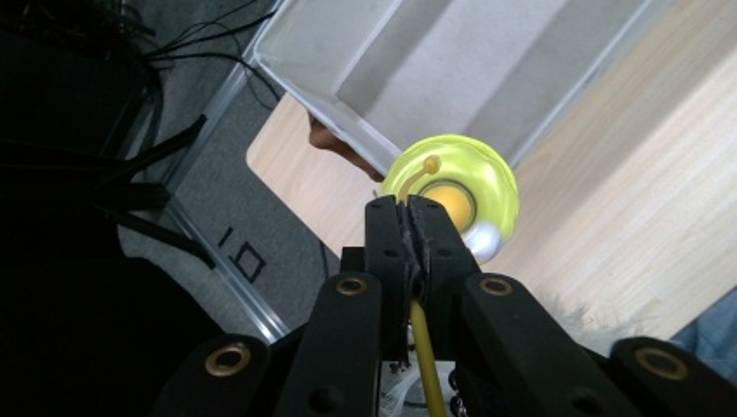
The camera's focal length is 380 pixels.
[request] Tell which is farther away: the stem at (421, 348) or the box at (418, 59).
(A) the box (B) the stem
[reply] A
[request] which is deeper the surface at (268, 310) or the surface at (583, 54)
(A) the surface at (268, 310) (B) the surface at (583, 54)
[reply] A
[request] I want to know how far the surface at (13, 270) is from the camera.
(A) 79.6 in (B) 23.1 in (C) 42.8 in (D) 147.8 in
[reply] C
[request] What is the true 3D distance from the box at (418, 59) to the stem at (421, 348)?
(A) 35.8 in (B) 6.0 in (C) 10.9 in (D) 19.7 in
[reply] D
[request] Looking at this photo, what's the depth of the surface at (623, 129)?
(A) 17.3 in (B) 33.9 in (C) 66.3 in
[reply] A
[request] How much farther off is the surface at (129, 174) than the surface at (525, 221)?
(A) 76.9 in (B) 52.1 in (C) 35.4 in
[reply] C
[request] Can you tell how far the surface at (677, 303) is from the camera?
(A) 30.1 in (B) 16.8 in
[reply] B
